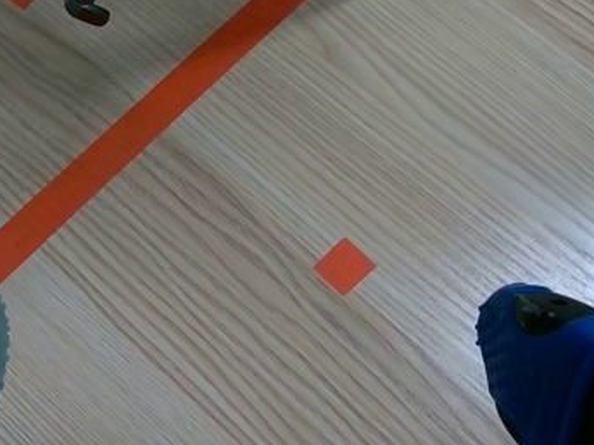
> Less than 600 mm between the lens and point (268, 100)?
yes
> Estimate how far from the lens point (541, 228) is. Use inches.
11.9 in
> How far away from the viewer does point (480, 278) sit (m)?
0.294 m
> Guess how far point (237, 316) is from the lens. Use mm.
291 mm
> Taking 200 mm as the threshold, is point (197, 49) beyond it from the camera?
yes
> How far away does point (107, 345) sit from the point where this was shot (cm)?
28.8 cm
